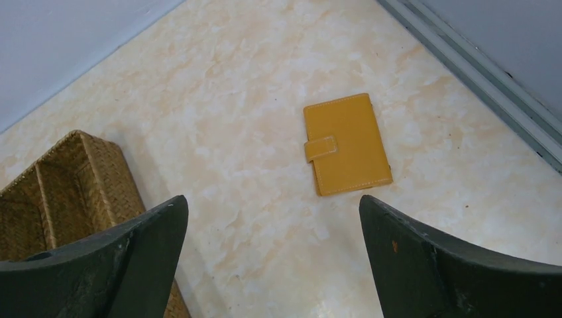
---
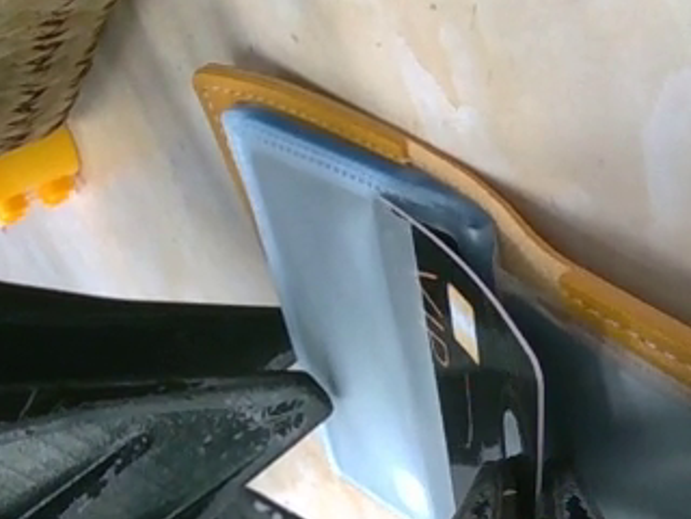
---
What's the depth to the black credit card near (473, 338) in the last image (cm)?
14.8 cm.
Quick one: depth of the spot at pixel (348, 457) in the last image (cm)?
22.6 cm.
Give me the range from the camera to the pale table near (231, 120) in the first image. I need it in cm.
38.3 cm.
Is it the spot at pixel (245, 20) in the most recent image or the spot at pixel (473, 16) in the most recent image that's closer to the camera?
The spot at pixel (473, 16) in the most recent image.
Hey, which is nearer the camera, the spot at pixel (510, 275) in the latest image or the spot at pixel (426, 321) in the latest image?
The spot at pixel (510, 275) in the latest image.
